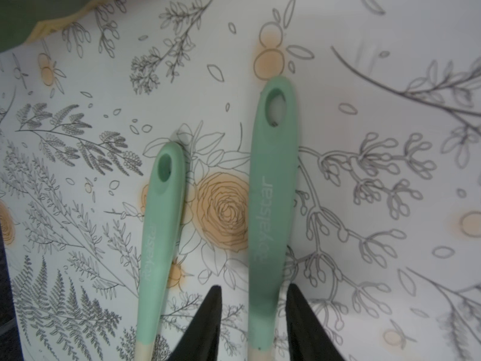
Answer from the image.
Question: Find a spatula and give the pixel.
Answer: (271, 203)

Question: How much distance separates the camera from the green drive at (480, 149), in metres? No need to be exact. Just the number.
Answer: not in view

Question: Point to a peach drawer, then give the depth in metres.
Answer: not found

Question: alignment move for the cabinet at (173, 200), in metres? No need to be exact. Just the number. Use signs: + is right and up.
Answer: cabinet not visible

